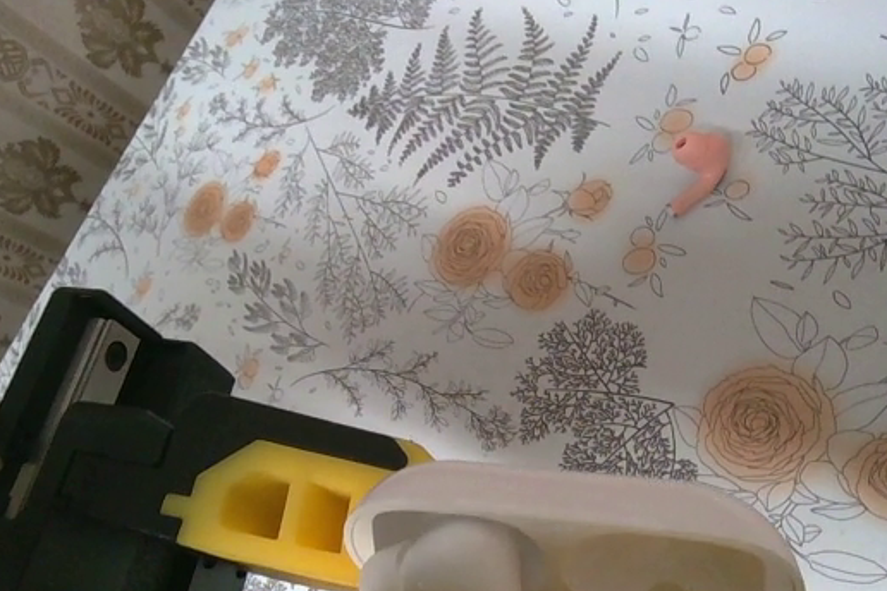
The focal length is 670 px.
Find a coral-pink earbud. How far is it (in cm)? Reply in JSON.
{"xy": [703, 153], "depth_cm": 24.0}
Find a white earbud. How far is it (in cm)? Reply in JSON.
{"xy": [456, 578], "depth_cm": 8.6}
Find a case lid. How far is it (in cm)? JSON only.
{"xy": [676, 557], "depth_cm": 8.6}
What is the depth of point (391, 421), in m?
0.300
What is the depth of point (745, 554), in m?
0.084
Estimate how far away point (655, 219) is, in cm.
26.0
